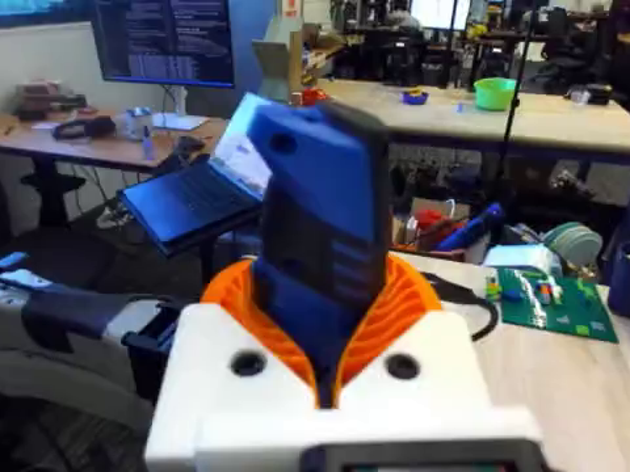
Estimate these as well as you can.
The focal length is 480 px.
[INFO] depth to the spot at (x=134, y=422): 0.4 m
[INFO] closer to viewer the spot at (x=603, y=417) vs the spot at (x=555, y=190): The spot at (x=603, y=417)
[INFO] nearer to lens (the spot at (x=176, y=167) / the spot at (x=214, y=102)): The spot at (x=176, y=167)
[INFO] the spot at (x=198, y=30) depth value: 1.8 m
[INFO] range to the spot at (x=500, y=55): 2.7 m
[INFO] dist the spot at (x=603, y=417) to the spot at (x=176, y=167): 1.3 m
